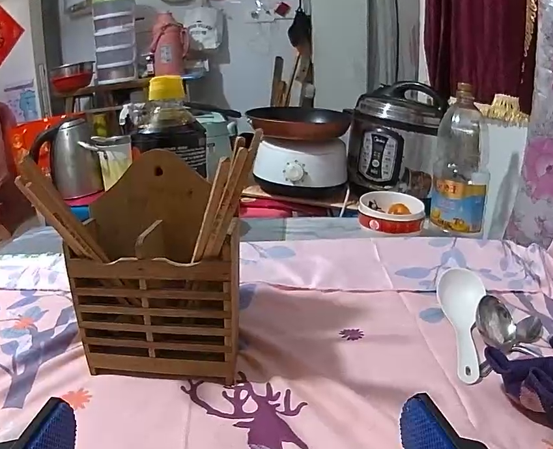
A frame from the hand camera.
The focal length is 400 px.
[INFO] the point at x=391, y=330 z-depth: 0.41 metres
[INFO] the point at x=344, y=18 observed depth: 2.03 metres
[INFO] the point at x=209, y=38 depth value: 2.16 metres
